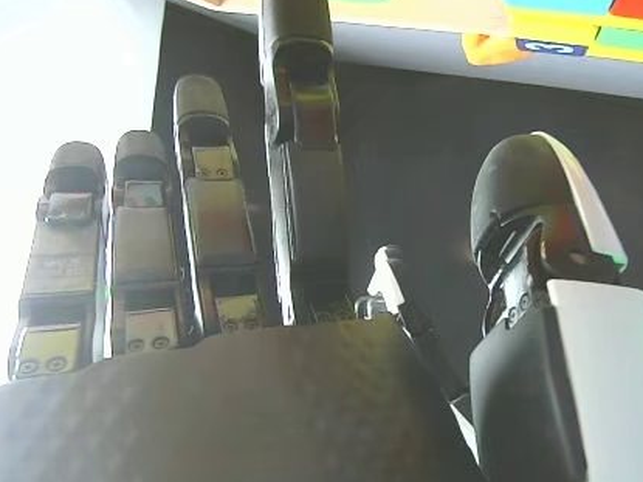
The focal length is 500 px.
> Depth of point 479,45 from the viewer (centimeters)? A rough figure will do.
31cm
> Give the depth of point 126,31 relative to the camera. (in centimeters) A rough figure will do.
42cm
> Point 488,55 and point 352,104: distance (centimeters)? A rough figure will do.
41cm
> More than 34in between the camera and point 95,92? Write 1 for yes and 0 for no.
0
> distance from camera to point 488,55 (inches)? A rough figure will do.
12in
